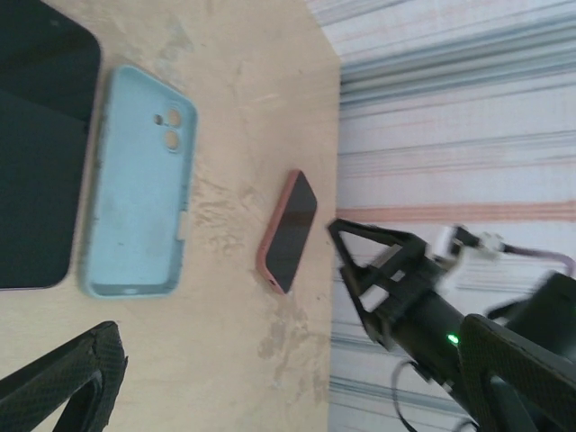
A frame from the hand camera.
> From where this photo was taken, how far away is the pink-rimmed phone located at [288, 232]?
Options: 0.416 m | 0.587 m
0.416 m
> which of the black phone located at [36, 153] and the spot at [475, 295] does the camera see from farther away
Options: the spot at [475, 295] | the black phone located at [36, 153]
the spot at [475, 295]
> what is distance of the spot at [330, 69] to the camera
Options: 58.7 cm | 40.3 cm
58.7 cm
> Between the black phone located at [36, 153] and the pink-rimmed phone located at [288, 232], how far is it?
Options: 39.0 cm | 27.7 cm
27.7 cm
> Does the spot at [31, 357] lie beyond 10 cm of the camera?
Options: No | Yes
Yes
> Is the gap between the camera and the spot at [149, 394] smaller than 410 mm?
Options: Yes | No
Yes
